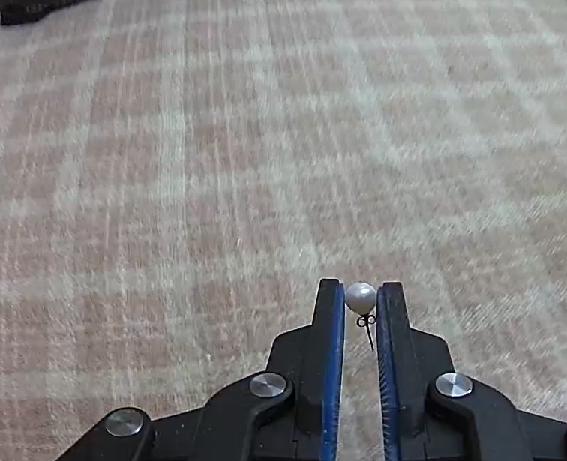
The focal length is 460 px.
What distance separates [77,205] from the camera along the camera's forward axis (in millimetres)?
188

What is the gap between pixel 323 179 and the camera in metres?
0.195

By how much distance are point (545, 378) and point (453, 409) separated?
0.105m

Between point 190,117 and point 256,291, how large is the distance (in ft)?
0.305

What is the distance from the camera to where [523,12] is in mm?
266

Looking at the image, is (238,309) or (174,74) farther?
(174,74)

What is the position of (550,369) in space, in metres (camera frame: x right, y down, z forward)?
(0.100, 0.057, 0.151)

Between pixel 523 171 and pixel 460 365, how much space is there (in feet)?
0.331

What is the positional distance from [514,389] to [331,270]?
0.083 m

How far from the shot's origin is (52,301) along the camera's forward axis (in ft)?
0.549

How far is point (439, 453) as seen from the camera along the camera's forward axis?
6.9 centimetres

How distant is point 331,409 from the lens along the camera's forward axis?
80mm

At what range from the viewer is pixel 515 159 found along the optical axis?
0.200 metres

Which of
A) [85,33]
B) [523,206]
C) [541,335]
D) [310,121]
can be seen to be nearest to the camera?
[541,335]

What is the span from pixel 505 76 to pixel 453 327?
0.154 meters

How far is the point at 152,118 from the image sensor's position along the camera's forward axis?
21.3 cm

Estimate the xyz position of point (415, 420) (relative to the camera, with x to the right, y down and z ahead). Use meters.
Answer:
(0.022, 0.034, 0.075)

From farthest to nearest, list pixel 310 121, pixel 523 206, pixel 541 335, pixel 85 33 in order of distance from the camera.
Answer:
pixel 85 33
pixel 310 121
pixel 523 206
pixel 541 335

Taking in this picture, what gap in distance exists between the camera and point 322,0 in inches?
10.36

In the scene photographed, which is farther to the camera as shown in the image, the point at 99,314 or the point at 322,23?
the point at 322,23

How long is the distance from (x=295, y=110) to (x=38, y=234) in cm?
13.2

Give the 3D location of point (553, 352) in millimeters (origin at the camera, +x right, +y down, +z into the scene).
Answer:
(103, 51, 154)
